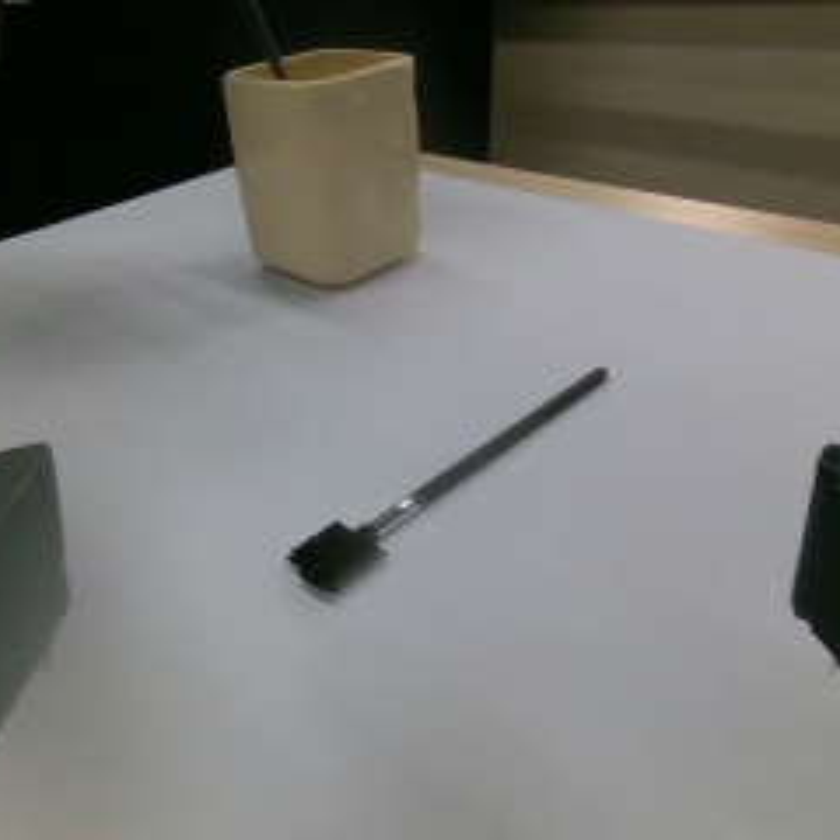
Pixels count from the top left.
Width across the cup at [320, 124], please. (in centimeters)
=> 9.7
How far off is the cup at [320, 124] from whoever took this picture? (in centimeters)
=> 36.8
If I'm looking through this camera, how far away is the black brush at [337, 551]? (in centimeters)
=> 24.5
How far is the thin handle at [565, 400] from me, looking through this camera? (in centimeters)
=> 30.6
